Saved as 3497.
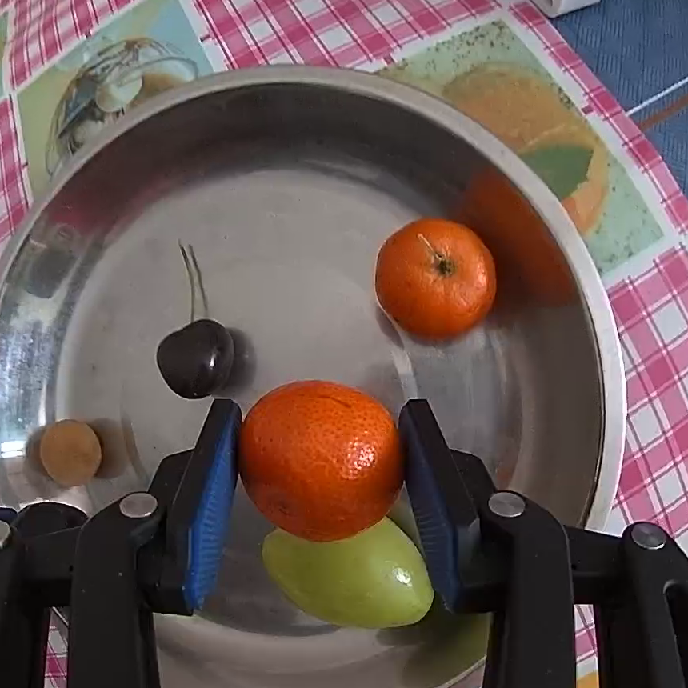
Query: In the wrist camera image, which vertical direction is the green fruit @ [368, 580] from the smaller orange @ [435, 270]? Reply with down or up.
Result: Down
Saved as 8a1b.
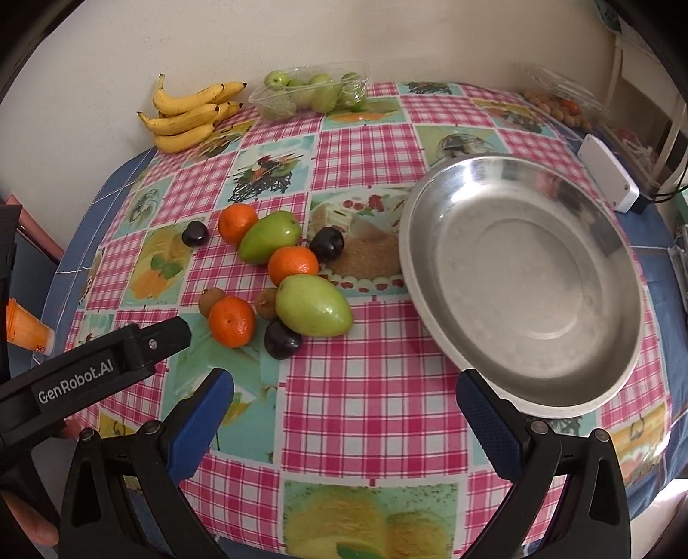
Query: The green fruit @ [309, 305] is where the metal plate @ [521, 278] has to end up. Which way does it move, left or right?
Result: Left
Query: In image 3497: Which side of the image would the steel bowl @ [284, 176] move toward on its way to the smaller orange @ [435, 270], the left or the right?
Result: Right
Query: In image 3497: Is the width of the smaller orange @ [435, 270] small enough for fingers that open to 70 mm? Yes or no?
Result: Yes
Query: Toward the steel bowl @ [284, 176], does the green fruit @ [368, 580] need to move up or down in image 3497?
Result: Up
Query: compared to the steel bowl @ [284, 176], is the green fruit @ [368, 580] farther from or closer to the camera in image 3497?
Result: Closer
